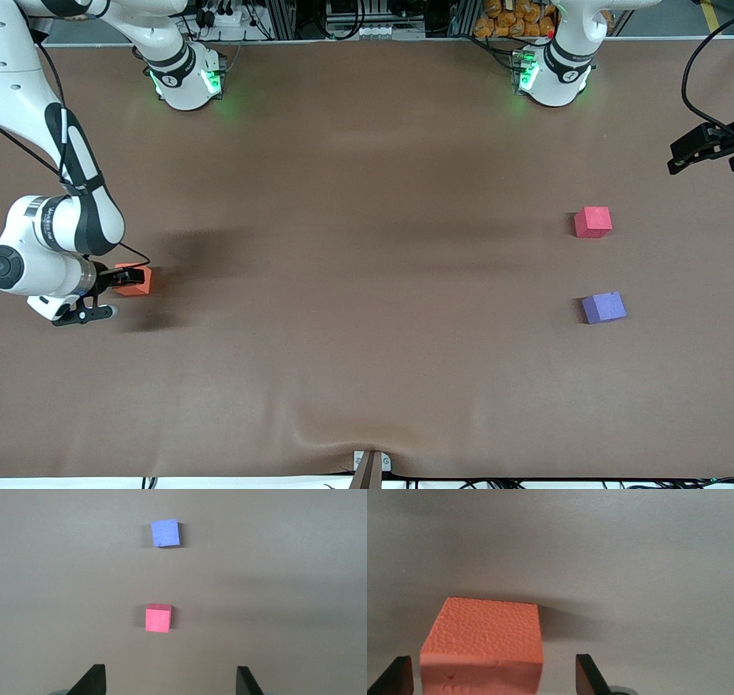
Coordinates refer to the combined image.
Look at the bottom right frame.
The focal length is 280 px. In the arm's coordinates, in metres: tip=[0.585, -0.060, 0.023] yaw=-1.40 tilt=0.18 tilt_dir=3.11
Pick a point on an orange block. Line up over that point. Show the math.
Orange block: at (484, 665)
Going straight down, the gripper lands at: (495, 662)
Gap right in the image ~ -0.002 m
Gap up in the image ~ 0.021 m
Image right, in the arm's axes = (cos(yaw), sin(yaw)) = (cos(-1.40), sin(-1.40)) = (0.170, -0.985)
Image up, in the arm's axes = (-sin(yaw), cos(yaw)) = (0.985, 0.170)
Move = gap right * image right + gap up * image up = -0.002 * (0.170, -0.985) + 0.021 * (0.985, 0.170) = (0.020, 0.006) m
New position = tip + move = (0.585, -0.060) + (0.020, 0.006) = (0.605, -0.054) m
Distance to move = sqrt(0.020**2 + 0.006**2) = 0.021 m
Lined up already (within 0.02 m)? 0.021 >= 0.02, so no
